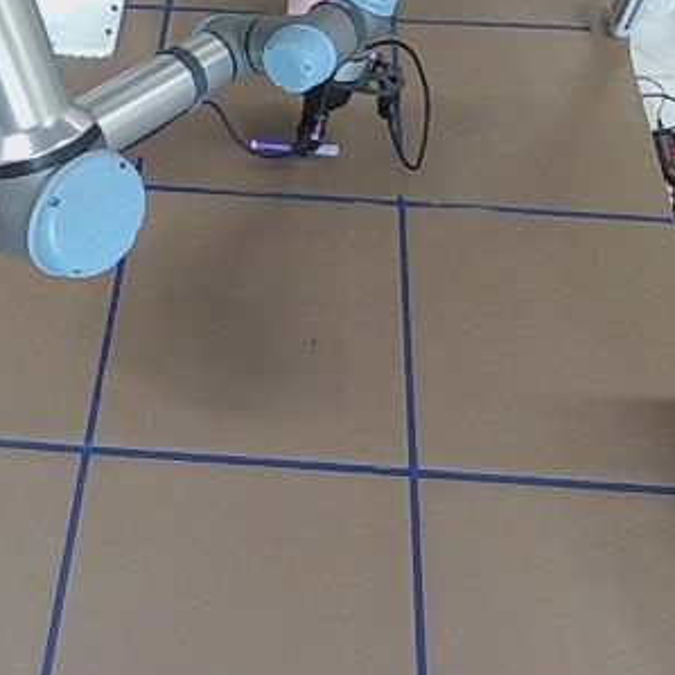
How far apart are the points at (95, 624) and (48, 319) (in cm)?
38.7
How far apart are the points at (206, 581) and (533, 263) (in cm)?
62.1
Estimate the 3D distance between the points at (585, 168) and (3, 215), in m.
0.914
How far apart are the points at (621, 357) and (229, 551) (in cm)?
56.8
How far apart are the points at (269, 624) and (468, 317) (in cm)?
47.1
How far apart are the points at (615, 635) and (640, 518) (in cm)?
13.8
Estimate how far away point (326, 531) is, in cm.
96.7
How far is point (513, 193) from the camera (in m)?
1.249
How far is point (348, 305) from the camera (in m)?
1.140
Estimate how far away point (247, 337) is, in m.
1.112
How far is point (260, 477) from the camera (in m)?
1.005
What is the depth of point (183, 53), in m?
1.008
